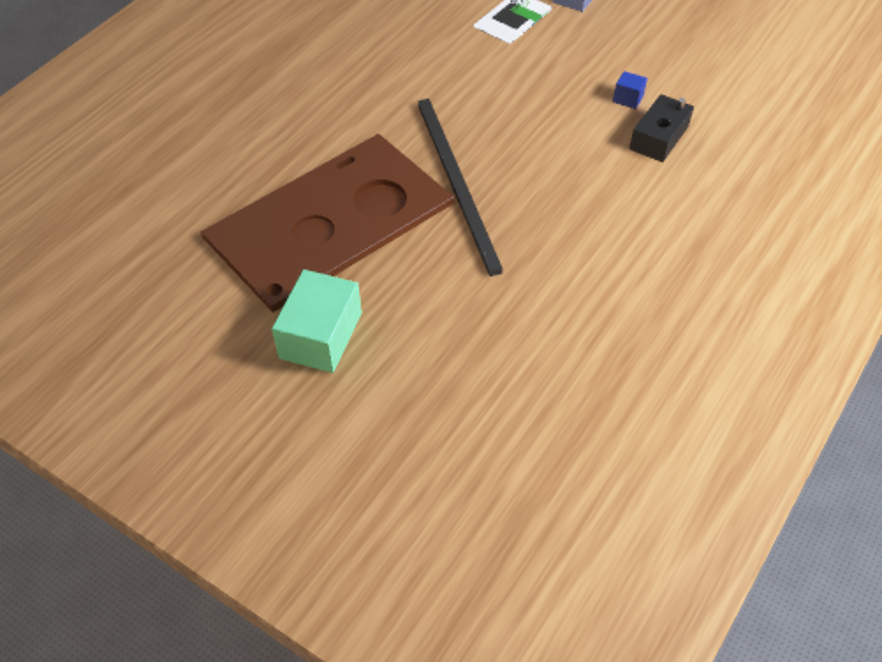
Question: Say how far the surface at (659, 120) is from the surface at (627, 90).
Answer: Approx. 5.8 cm.

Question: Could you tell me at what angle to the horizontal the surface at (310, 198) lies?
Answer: Approx. 0 deg.

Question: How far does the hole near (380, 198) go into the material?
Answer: Approx. 0.7 cm.

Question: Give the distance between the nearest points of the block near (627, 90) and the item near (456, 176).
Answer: Approx. 18.9 cm.

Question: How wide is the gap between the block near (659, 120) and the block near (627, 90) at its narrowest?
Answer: Approx. 2.0 cm.

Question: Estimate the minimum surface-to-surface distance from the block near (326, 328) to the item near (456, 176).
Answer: Approx. 12.5 cm.

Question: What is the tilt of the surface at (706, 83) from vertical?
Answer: Approx. 90 deg.

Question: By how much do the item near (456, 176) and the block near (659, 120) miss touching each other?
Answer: Approx. 17.8 cm.

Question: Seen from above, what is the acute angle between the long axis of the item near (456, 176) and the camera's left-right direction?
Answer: Approx. 74 deg.

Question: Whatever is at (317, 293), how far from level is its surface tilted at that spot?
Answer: Approx. 0 deg.

